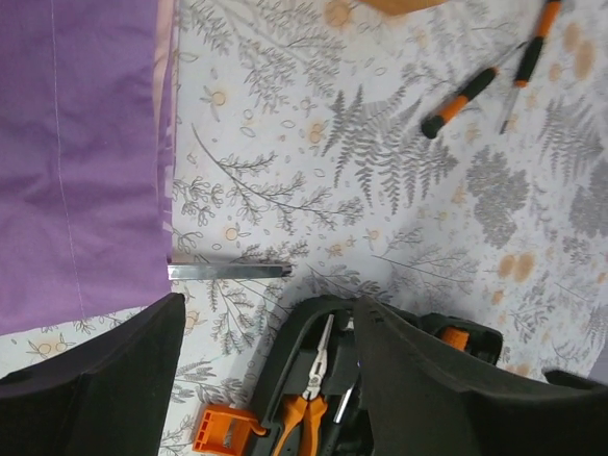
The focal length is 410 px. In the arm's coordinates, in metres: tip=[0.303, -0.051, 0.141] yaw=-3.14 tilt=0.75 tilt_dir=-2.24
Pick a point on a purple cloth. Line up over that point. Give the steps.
Purple cloth: at (53, 238)
Going straight down, the gripper lands at: (171, 227)
Offset right in the picture: about -0.064 m
Offset up in the picture: about 0.007 m, after correcting for the viewing angle (in raw pixels, the point is below the landing spot)
Picture right, in the arm's axes = (cos(yaw), sin(yaw)) = (cos(-3.14), sin(-3.14)) = (-1.000, -0.002)
Picture up, in the arm's axes = (-sin(yaw), cos(yaw)) = (0.002, -1.000)
Move = offset right * picture right + offset up * picture up = -0.064 * (-1.000, -0.002) + 0.007 * (0.002, -1.000) = (0.064, -0.007) m
New position = tip + move = (0.303, -0.051) + (0.064, -0.007) = (0.367, -0.058) m
Length of the move = sqrt(0.064^2 + (-0.007)^2) = 0.064 m
Lined up before the move (within 0.02 m)? 0.064 >= 0.02, so no
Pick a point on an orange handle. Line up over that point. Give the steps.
Orange handle: at (318, 407)
Going straight down, the gripper lands at: (171, 227)
Offset right in the picture: about 0.108 m
Offset up in the picture: about -0.165 m
Picture right, in the arm's axes = (cos(yaw), sin(yaw)) = (cos(-3.14), sin(-3.14)) = (-1.000, -0.002)
Picture up, in the arm's axes = (-sin(yaw), cos(yaw)) = (0.002, -1.000)
Move = offset right * picture right + offset up * picture up = 0.108 * (-1.000, -0.002) + (-0.165) * (0.002, -1.000) = (-0.108, 0.165) m
New position = tip + move = (0.303, -0.051) + (-0.108, 0.165) = (0.195, 0.114) m
Length of the move = sqrt((-0.108)^2 + 0.165^2) = 0.197 m
Lined up before the move (within 0.02 m)? 0.197 >= 0.02, so no
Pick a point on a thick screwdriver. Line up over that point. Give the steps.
Thick screwdriver: at (532, 50)
Going straight down, the gripper lands at: (171, 227)
Offset right in the picture: about 0.355 m
Offset up in the picture: about 0.129 m
Picture right, in the arm's axes = (cos(yaw), sin(yaw)) = (cos(-3.14), sin(-3.14)) = (-1.000, -0.002)
Picture up, in the arm's axes = (-sin(yaw), cos(yaw)) = (0.002, -1.000)
Move = offset right * picture right + offset up * picture up = 0.355 * (-1.000, -0.002) + 0.129 * (0.002, -1.000) = (-0.355, -0.130) m
New position = tip + move = (0.303, -0.051) + (-0.355, -0.130) = (-0.052, -0.181) m
Length of the move = sqrt((-0.355)^2 + (-0.130)^2) = 0.378 m
Lined up before the move (within 0.02 m)? 0.378 >= 0.02, so no
